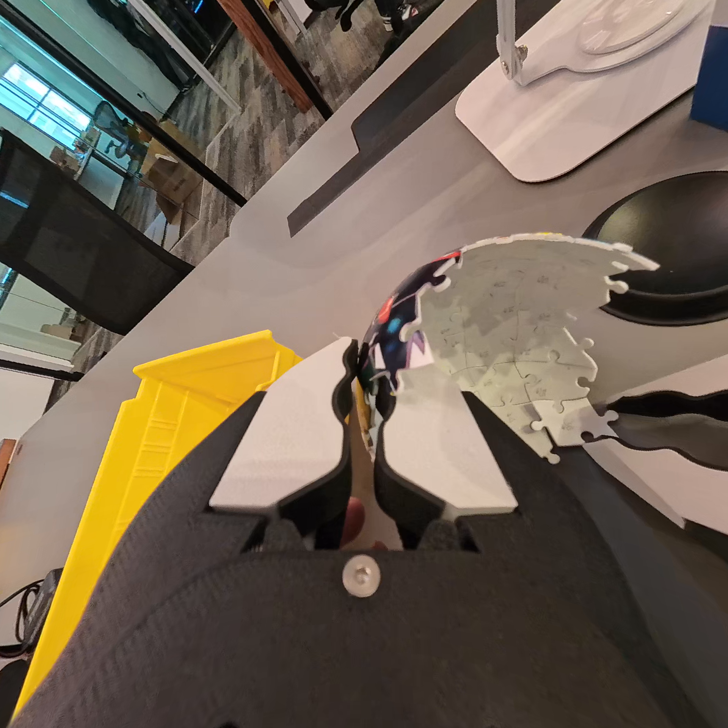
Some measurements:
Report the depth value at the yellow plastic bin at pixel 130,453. 28.9 centimeters
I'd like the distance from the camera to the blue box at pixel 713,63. 15.5 centimeters
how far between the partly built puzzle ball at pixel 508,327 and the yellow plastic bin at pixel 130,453 34.0 centimeters
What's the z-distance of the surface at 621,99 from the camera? 20.7 centimeters
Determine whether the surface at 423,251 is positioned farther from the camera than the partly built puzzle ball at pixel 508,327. yes
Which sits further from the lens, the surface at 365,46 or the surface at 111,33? the surface at 111,33
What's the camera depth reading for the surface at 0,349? 349.5 centimeters
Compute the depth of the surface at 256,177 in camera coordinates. 237.3 centimeters
